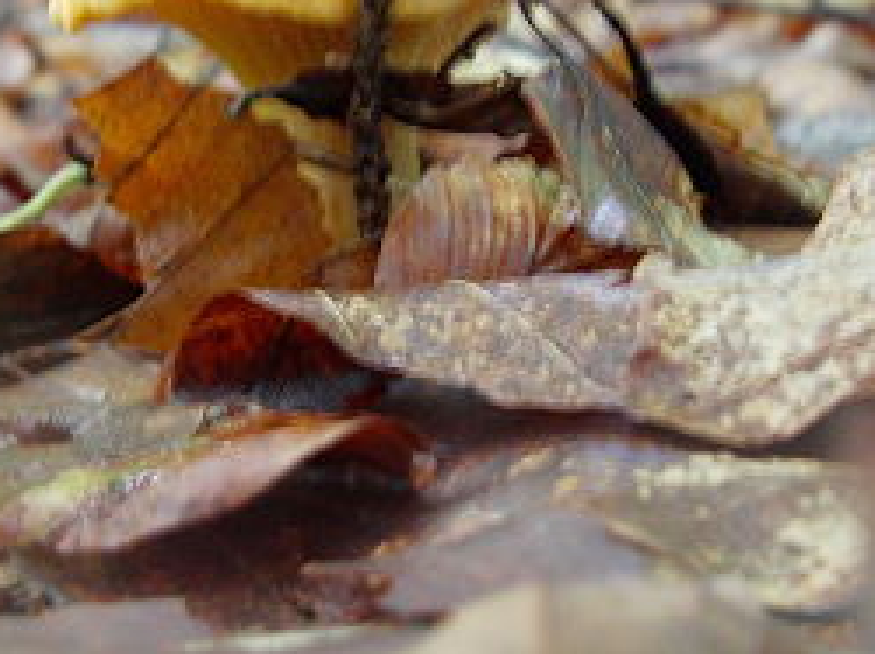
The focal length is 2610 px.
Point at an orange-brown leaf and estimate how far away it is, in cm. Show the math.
Pixel: (201, 197)
Opposite edges: (131, 71), (250, 285)
Span in pixels = sqrt((250 - 131)**2 + (285 - 71)**2) = 245 px
Real span ~ 2.3 cm
Distance from the camera = focal length * real span / span in pixels = 2610 * 2.3 / 245 = 24.5 cm
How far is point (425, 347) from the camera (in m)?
0.208
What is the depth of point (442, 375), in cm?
20.5
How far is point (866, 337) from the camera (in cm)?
19.4
